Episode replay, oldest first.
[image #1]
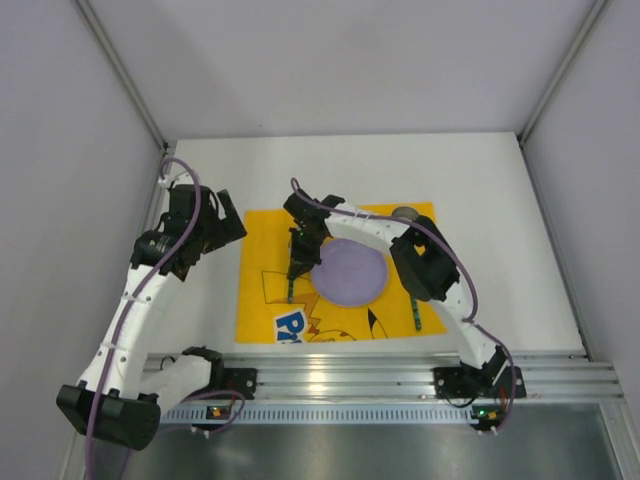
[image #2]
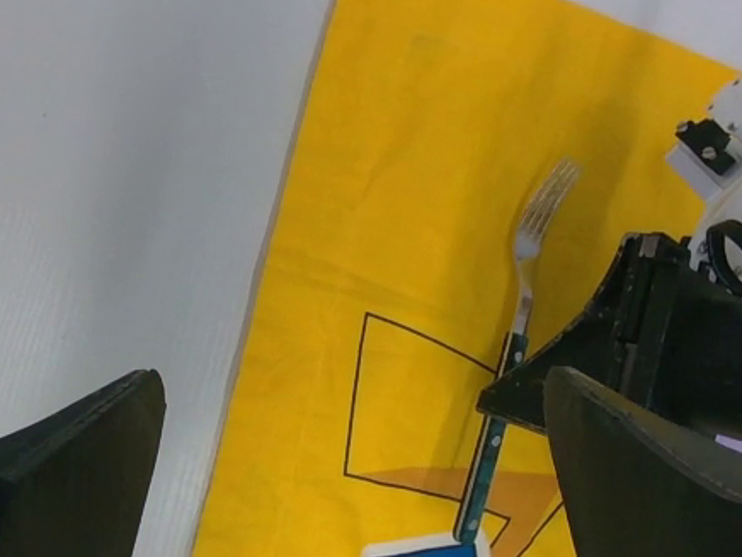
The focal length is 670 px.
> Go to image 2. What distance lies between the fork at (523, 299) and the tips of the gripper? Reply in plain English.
Something like 9.9 inches.
